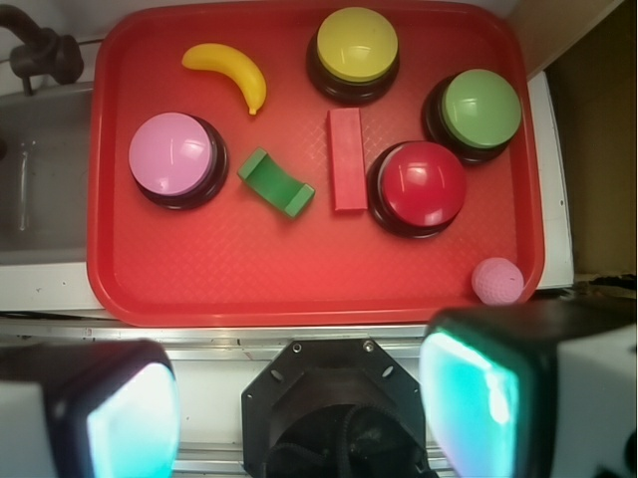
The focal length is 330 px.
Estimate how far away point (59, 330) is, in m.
0.297
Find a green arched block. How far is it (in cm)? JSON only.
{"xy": [276, 181], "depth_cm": 28.2}
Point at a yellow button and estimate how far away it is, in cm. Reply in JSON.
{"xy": [356, 47], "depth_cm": 27.1}
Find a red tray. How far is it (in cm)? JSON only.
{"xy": [299, 289], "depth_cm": 29.2}
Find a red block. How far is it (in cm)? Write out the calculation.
Location: (348, 158)
Opposite edges: (344, 109), (351, 210)
Size in pixels = sqrt((351 - 344)**2 + (210 - 109)**2) = 101 px
Actual size ~ 9.0 cm
Distance = focal length * actual size / size in pixels = 330 * 9.0 / 101 = 29.4 cm
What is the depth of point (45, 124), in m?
0.314
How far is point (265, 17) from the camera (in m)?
0.302
